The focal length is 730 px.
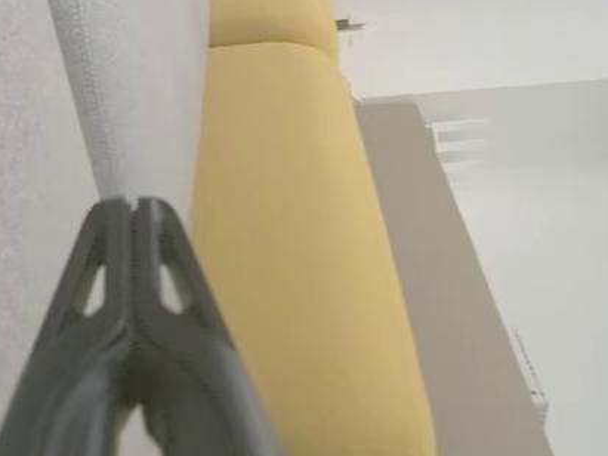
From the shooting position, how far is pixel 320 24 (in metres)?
1.90

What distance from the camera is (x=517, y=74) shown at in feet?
7.59

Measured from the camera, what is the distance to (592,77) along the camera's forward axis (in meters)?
2.28

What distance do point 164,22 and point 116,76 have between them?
0.793 feet

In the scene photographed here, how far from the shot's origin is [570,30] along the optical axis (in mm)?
2529

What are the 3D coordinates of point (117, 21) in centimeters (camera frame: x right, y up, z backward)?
(-18.1, 20.5, -68.7)

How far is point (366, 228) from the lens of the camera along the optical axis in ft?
4.15

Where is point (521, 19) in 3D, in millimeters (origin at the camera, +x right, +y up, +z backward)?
(716, 705, -2602)

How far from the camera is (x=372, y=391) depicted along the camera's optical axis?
978 millimetres

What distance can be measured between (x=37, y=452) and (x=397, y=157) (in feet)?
6.24

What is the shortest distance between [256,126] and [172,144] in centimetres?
55.6

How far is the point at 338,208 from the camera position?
4.169ft

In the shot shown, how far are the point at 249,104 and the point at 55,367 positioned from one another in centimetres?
151.1

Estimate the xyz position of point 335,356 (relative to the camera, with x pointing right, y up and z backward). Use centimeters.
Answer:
(3.6, -16.8, -101.7)

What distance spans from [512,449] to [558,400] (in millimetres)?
535

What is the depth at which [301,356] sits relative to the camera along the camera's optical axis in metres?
1.01

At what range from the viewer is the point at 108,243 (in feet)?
0.30
